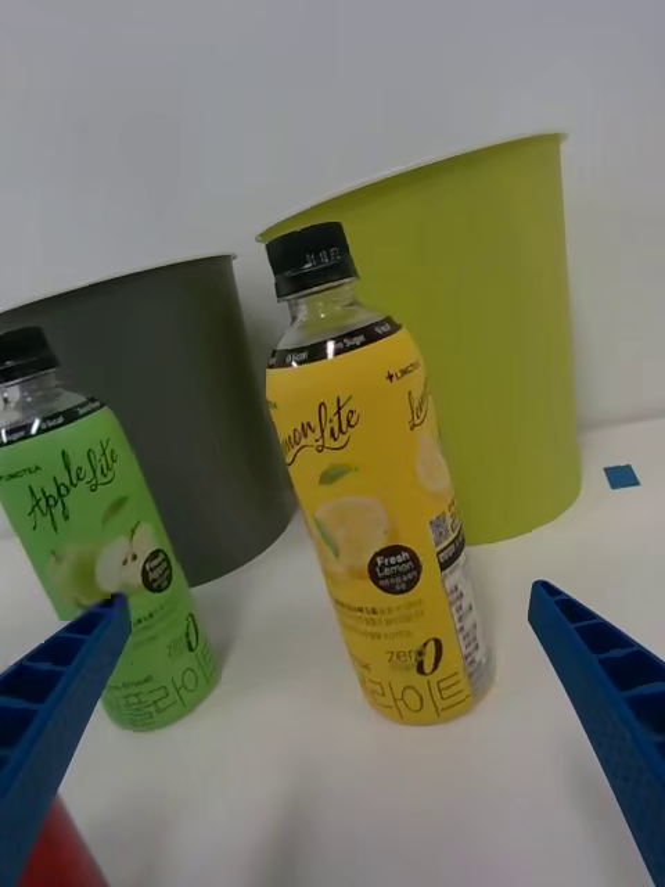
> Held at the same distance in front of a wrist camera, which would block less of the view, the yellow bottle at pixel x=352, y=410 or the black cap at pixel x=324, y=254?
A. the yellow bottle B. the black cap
B.
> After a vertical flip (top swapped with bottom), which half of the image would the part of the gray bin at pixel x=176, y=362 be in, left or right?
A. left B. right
A.
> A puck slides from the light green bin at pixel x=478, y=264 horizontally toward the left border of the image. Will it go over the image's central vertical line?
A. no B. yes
B.
